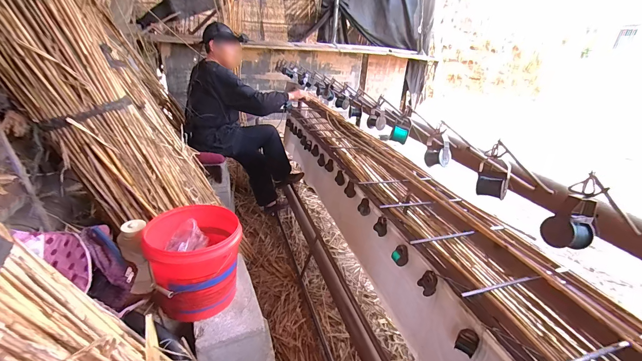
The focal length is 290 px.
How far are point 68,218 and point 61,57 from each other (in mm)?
695

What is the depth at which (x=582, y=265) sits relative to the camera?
200.7 cm

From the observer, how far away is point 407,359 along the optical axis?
1396 mm

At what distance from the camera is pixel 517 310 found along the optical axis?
89.9 centimetres

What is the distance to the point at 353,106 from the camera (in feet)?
3.81

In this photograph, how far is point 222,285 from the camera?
0.86 metres

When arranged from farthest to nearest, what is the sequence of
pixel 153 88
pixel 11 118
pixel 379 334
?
pixel 153 88, pixel 379 334, pixel 11 118

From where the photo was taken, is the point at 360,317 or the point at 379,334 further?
the point at 379,334

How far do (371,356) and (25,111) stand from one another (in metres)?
1.40

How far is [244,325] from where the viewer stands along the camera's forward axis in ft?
2.81

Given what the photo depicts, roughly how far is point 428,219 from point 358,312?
0.49 metres

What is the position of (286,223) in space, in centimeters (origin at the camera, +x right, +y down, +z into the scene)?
(-27.6, 34.6, 230.2)

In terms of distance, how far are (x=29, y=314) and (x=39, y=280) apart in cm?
4.9

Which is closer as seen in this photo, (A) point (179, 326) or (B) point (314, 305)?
(A) point (179, 326)

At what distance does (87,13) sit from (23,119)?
0.72 meters

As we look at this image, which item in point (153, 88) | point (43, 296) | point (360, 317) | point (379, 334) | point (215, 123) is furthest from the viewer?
point (153, 88)

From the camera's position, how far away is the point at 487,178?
0.55 m

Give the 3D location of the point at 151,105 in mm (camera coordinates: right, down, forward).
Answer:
(-854, -375, 1449)

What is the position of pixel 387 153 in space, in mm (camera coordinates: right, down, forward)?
(306, -126, 1328)

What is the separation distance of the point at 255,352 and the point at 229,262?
30.3 centimetres

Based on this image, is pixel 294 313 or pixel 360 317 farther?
pixel 294 313

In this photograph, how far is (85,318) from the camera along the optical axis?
1.475 ft

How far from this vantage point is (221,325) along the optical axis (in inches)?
33.22
